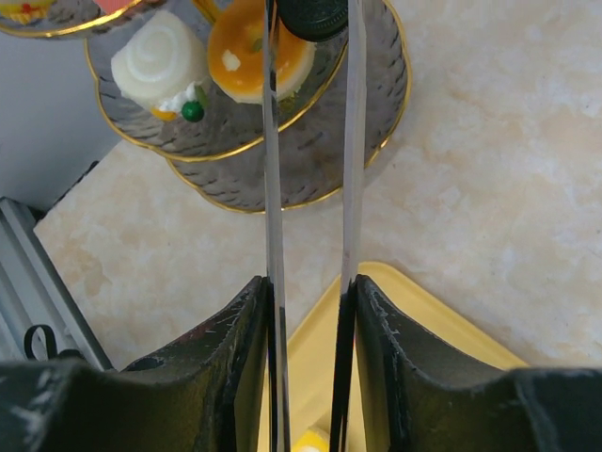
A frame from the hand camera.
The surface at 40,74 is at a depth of 41.9 centimeters.
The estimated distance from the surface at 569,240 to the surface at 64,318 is 45.5 centimeters.
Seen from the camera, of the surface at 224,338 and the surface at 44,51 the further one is the surface at 44,51.
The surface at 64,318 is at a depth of 41.0 centimeters.
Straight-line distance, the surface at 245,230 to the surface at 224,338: 29.0 centimeters.
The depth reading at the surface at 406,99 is 31.6 centimeters.
